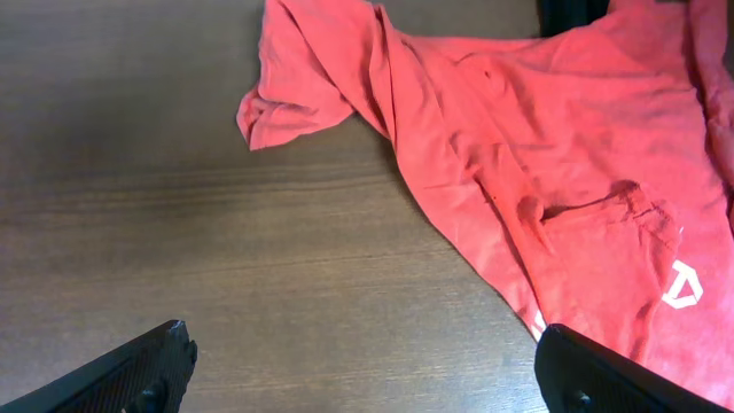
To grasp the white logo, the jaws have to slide right.
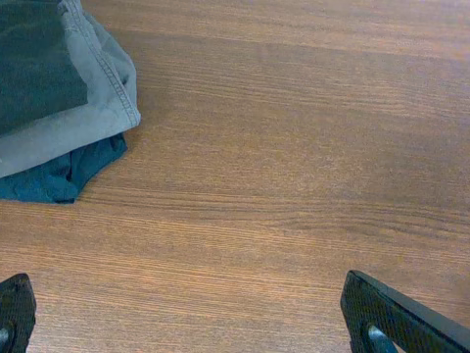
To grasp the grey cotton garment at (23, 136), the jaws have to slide left.
